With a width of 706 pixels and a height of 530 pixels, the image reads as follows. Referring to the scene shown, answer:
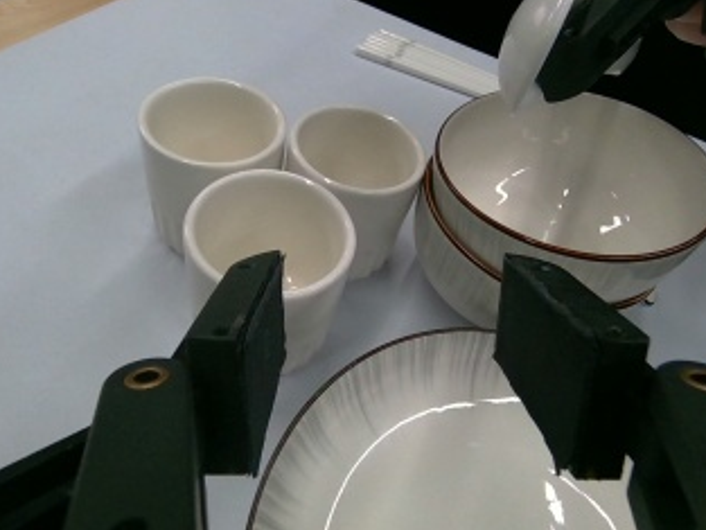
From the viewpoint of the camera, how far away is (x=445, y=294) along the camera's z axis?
0.226 meters

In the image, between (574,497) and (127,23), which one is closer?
(574,497)

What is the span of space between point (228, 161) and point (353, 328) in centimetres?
10.7

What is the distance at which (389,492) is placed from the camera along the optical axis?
186 millimetres

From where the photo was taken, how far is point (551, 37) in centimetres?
14.7

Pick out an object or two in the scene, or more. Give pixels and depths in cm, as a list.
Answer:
- plate [413, 443]: 19.7 cm

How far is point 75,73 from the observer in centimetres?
32.2

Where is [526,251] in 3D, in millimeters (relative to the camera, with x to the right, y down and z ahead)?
(63, -5, 178)

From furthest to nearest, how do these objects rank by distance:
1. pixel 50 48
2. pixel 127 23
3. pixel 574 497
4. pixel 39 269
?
pixel 127 23, pixel 50 48, pixel 39 269, pixel 574 497

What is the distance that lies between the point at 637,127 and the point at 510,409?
14.6cm

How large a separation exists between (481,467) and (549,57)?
0.155m

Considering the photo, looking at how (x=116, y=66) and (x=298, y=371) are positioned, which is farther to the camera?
(x=116, y=66)

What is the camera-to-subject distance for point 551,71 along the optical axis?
0.156m

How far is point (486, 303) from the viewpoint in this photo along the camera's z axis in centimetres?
20.7

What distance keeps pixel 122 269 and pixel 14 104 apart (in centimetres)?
14.7

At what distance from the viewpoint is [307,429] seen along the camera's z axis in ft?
0.557

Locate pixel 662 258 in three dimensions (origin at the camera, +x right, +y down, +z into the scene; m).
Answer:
(0.107, -0.002, 0.170)

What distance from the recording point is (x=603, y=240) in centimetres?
24.2
